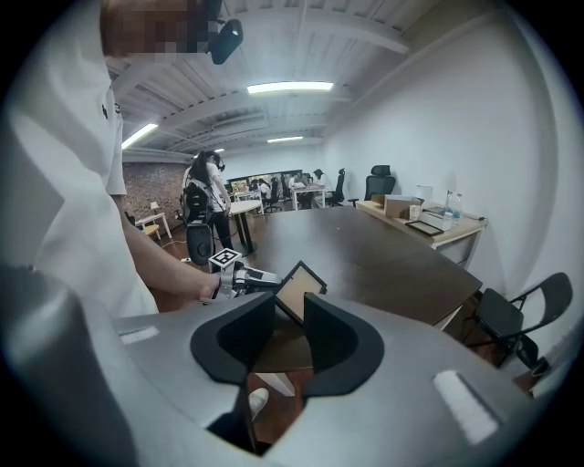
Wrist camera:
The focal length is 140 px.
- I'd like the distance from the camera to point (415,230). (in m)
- Roughly 0.646 meters from the viewpoint.
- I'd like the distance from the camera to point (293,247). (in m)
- Roughly 0.630 meters from the viewpoint.
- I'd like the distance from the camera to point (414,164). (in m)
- Roughly 1.265 meters from the viewpoint.
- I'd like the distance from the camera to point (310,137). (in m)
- Roughly 4.084 meters from the viewpoint.
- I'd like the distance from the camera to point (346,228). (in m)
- Roughly 0.768 meters from the viewpoint.
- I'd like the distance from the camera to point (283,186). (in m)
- Roughly 4.579 meters from the viewpoint.
